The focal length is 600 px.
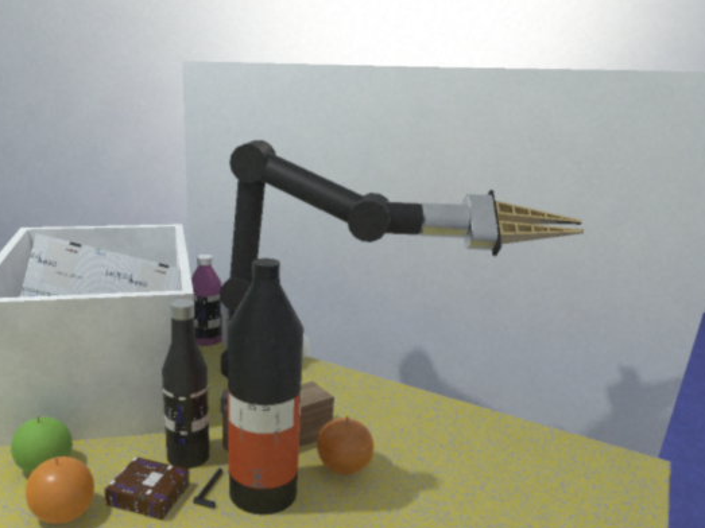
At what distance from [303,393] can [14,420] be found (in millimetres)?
412

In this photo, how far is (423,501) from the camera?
0.763 metres

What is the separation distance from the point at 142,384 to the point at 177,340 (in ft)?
0.451

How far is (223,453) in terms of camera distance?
82.2 centimetres

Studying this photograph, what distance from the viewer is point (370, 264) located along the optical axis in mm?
1354

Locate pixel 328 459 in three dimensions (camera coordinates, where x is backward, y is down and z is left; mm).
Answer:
(-776, 258, 32)

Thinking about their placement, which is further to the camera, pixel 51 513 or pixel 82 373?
pixel 82 373

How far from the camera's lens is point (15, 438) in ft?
2.351

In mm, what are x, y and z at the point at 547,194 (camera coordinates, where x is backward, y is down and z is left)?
(-1163, -124, -352)

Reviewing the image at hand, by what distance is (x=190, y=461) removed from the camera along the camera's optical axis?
0.778 m

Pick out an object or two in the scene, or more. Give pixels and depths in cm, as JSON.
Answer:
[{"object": "box", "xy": [147, 488], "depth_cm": 69.6}, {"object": "bottle", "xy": [206, 302], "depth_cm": 112.5}]

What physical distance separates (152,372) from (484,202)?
1.740 ft

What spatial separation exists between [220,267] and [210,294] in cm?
43.0

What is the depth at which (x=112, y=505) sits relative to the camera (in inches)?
27.27

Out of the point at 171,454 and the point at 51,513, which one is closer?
the point at 51,513

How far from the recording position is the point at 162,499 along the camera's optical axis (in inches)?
26.80

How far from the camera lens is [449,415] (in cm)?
97.4
